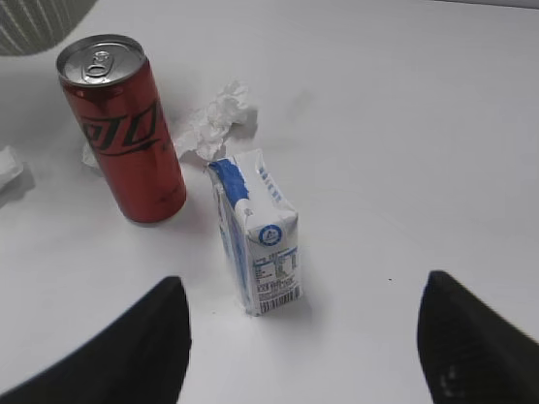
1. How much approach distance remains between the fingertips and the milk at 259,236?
Roughly 146 millimetres ahead of the tips.
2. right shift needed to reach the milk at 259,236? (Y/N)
N
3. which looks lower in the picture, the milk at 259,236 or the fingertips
The fingertips are lower in the picture.
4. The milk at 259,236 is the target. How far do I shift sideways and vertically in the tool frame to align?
It's 26 millimetres to the left and 53 millimetres down.
